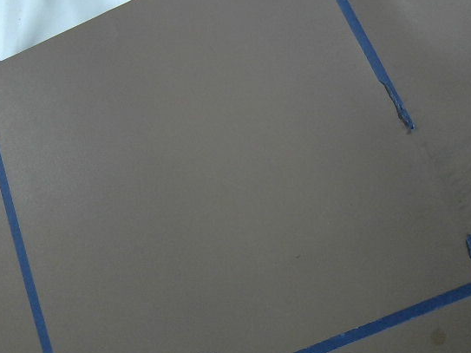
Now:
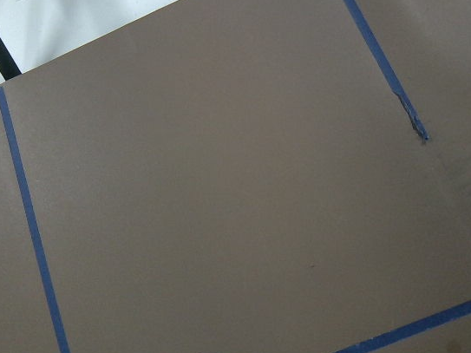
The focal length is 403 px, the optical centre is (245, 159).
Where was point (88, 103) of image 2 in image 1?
[68, 92]
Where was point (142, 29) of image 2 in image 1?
[124, 15]
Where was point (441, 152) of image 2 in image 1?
[427, 141]
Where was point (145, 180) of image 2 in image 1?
[127, 171]
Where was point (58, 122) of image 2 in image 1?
[38, 111]
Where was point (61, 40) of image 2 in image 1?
[41, 26]
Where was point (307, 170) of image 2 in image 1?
[293, 159]
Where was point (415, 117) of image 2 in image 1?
[401, 106]
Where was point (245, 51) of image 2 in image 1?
[230, 39]
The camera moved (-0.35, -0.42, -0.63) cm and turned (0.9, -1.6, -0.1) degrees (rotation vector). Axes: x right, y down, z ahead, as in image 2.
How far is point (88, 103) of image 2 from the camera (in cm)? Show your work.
Match in image 1: (68, 92)
Lens distortion: small
Without the rotation = (68, 92) rotated by (-0.9, 1.6, 0.1) degrees = (82, 99)
Parallax in x = 82 − 88 = -6 px, too small to triangulate
Estimated depth ≈ 45.2 cm
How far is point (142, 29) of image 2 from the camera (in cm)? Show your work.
Match in image 1: (124, 15)
Lens distortion: small
Without the rotation = (124, 15) rotated by (-0.9, 1.6, 0.1) degrees = (137, 23)
Parallax in y = 23 − 29 = -6 px, too small to triangulate
Estimated depth ≈ 45.9 cm
